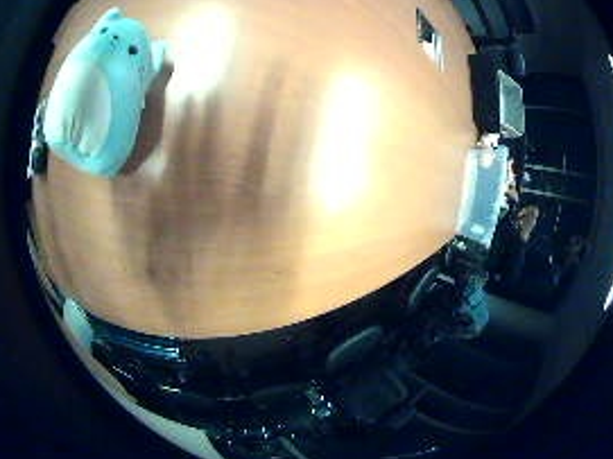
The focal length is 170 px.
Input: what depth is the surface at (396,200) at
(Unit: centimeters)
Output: 31.2
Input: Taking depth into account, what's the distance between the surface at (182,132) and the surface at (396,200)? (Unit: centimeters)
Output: 35.9
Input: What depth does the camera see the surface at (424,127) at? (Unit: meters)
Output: 0.281
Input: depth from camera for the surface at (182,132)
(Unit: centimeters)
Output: 12.5
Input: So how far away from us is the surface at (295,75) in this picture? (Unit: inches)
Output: 5.6
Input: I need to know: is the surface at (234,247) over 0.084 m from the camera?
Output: Yes.
